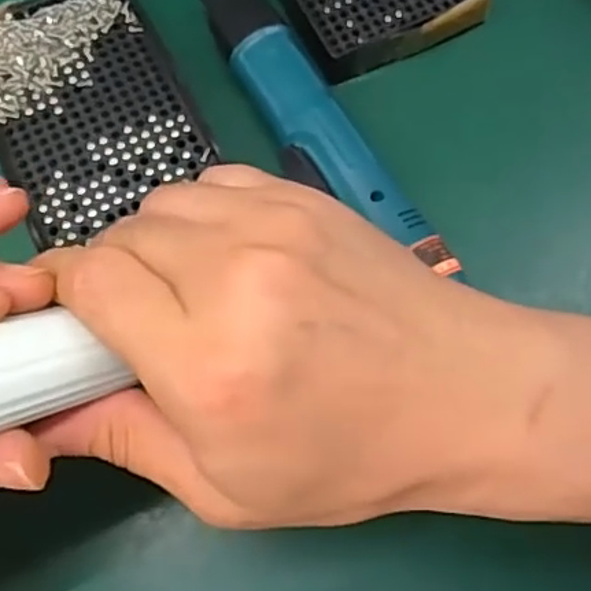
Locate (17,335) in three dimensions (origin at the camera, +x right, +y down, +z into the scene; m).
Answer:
(-0.071, 0.010, 0.197)

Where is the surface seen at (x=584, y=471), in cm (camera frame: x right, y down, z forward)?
(7.8, 4.7, 21.3)

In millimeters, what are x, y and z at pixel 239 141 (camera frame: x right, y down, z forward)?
(-27, -73, 356)

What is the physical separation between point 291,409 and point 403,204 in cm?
14.3

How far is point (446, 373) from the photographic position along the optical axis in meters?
0.210

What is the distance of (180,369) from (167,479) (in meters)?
0.048

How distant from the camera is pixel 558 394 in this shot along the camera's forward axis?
21.5 centimetres

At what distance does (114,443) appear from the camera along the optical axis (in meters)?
0.218

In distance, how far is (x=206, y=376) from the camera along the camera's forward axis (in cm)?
18.4

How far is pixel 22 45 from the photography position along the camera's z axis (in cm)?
35.0

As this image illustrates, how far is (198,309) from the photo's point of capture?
0.627ft

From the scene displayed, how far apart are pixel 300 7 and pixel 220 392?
0.240m

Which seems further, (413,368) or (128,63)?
(128,63)

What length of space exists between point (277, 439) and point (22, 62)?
0.246 metres

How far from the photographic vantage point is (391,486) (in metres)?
0.213

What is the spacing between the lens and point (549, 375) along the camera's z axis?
8.55 inches

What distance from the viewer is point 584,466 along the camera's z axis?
212 millimetres

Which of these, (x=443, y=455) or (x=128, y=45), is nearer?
(x=443, y=455)

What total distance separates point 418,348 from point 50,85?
231 millimetres

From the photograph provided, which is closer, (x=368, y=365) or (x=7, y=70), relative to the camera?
(x=368, y=365)

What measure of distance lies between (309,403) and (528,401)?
6.4 centimetres
